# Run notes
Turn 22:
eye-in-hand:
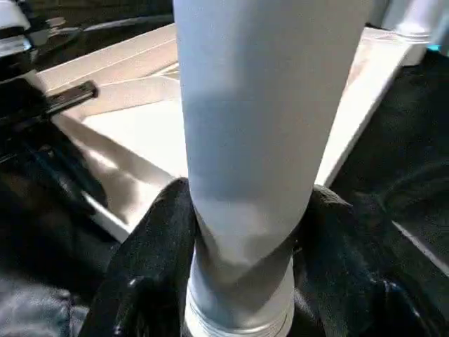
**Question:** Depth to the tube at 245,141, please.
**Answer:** That's 6.4 centimeters.

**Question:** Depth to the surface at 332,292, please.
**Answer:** The depth is 7.4 centimeters.

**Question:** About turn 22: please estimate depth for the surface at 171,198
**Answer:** Roughly 8.6 centimeters.

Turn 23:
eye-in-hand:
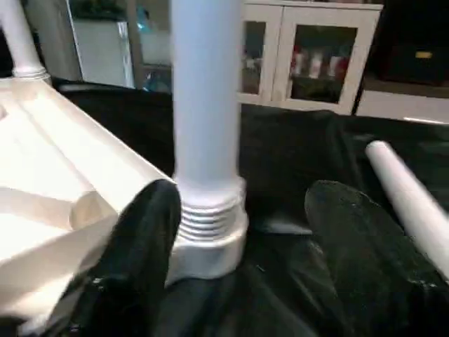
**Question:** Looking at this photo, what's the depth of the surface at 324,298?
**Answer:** Depth: 22.4 centimeters.

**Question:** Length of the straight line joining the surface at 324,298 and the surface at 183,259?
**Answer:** Roughly 12.0 centimeters.

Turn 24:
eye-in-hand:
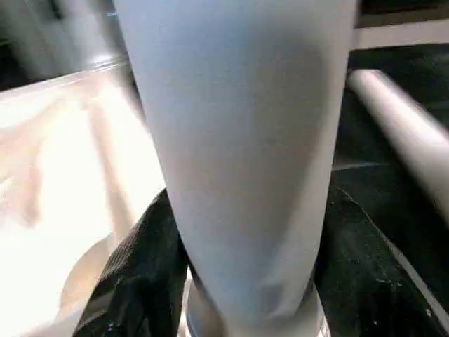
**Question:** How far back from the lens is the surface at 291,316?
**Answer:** 8.3 centimeters from the camera.

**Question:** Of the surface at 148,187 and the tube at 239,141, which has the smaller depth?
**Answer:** The tube at 239,141 sits closer.

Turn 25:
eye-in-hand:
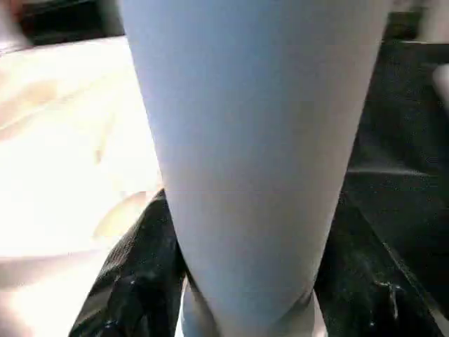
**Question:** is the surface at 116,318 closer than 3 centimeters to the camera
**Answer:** no

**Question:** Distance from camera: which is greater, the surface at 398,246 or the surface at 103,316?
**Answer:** It's the surface at 398,246.

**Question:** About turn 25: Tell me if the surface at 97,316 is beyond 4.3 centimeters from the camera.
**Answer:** yes

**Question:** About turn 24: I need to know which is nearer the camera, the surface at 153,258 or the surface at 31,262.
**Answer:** It looks like the surface at 153,258 is nearer.

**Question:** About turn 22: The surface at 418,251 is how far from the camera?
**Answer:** Roughly 23.0 centimeters.

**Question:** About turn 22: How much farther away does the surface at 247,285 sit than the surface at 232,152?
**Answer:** I'd say 3.3 centimeters.

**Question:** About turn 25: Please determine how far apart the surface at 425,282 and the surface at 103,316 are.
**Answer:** Straight line: 19.9 centimeters.

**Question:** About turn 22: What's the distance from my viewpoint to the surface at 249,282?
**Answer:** Maybe 9.9 centimeters.

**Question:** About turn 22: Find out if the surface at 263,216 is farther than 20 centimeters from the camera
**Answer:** no

